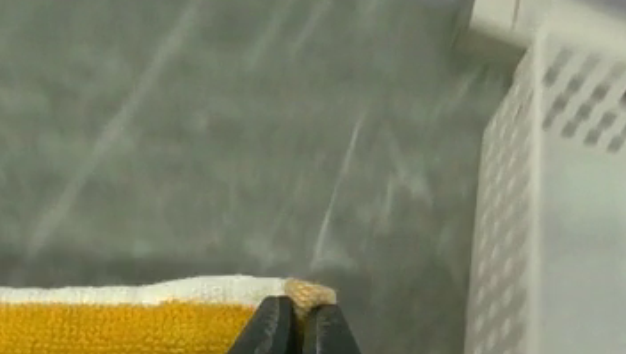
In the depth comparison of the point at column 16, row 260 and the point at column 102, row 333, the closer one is the point at column 102, row 333.
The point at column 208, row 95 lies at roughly 16.3 inches from the camera.
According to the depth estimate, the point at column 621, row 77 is 15.8 inches from the camera.
